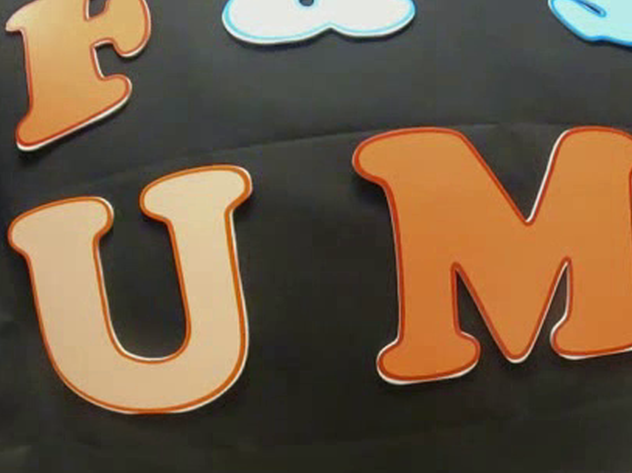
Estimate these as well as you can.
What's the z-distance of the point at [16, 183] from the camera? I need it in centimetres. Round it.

Looks like 40 cm.

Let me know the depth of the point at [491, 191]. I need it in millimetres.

362 mm or so.

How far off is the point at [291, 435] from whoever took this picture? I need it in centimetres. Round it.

I'd estimate 35 cm.

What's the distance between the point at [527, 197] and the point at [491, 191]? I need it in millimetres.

Best guess: 30 mm.

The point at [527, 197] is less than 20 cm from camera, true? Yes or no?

No

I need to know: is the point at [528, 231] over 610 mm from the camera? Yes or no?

No

